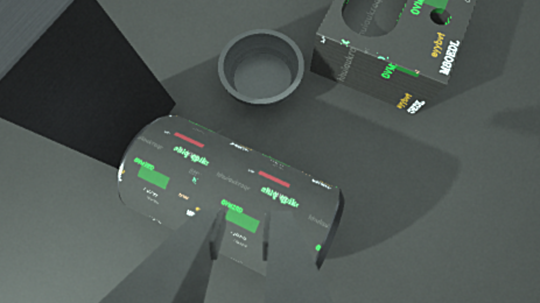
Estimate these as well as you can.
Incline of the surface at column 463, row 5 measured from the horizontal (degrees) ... 0°
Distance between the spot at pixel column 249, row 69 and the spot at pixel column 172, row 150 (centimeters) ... 11 cm
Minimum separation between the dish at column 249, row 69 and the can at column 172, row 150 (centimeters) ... 4 cm
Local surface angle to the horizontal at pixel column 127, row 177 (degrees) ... 30°
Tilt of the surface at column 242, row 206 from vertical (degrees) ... 82°
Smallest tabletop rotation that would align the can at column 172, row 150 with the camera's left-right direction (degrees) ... 26°
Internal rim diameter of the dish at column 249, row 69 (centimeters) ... 6 cm
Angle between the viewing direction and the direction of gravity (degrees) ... 19°
